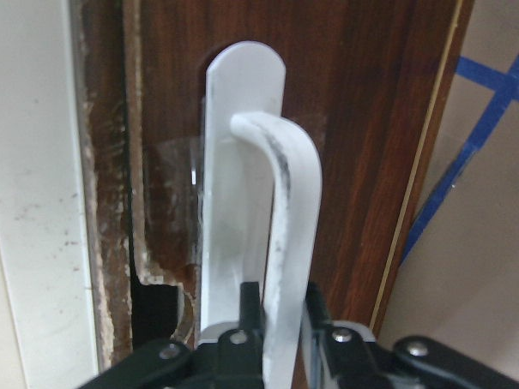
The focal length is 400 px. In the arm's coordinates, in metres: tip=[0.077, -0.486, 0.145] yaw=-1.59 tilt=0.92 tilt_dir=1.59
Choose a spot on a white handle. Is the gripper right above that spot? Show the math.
White handle: pixel (238, 96)
Spot straight below the gripper: (467, 230)
Offset right in the image: about -0.001 m
Offset up in the image: about 0.079 m
Image right, in the arm's axes = (cos(yaw), sin(yaw)) = (cos(-1.59), sin(-1.59)) = (-0.019, -1.000)
Image up, in the arm's axes = (-sin(yaw), cos(yaw)) = (1.000, -0.019)
Move = offset right * image right + offset up * image up = -0.001 * (-0.019, -1.000) + 0.079 * (1.000, -0.019) = (0.079, -0.001) m
Goal = tip + move = (0.077, -0.486) + (0.079, -0.001) = (0.156, -0.487) m
Length of the move = sqrt(0.079^2 + (-0.001)^2) = 0.079 m
Lined up (within 0.02 m)? 0.079 >= 0.02, so no
